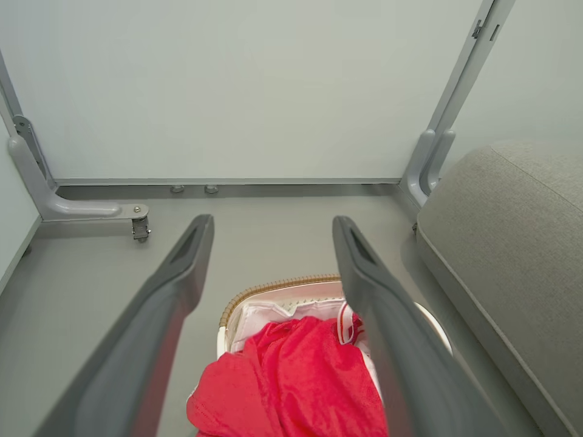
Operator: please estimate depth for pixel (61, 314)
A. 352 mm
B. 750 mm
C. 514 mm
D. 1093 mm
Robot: C
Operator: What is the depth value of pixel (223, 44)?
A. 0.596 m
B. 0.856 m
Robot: A
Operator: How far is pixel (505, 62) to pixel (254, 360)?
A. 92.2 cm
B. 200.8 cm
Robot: A
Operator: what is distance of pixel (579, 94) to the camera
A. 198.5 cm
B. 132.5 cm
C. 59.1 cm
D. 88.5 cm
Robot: D
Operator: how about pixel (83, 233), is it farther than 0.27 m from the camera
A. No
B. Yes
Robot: B
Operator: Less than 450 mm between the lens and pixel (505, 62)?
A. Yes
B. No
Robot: B
